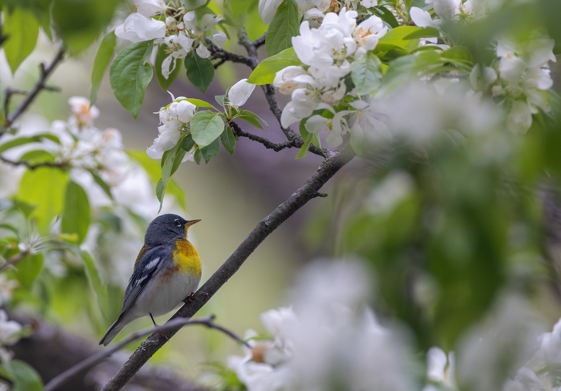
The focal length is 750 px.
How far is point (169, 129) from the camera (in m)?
0.434
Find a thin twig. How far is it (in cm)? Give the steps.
Position in the image: (272, 97)
Endpoints: (238, 31), (320, 155)
Span in the image = √((320 - 238)² + (155 - 31)²) = 149 px
Actual span ≈ 10.0 cm
Distance = focal length × actual span / span in the image = 750 × 10.0 / 149 = 50.3 cm
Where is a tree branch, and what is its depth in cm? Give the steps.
Position in the image: (34, 89)
Endpoints: (0, 135), (64, 50)
Span in the image = √((64 - 0)² + (135 - 50)²) = 106 px
Actual span ≈ 8.8 cm
Distance = focal length × actual span / span in the image = 750 × 8.8 / 106 = 62.3 cm
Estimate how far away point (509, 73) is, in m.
0.363
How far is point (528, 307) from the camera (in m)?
0.327
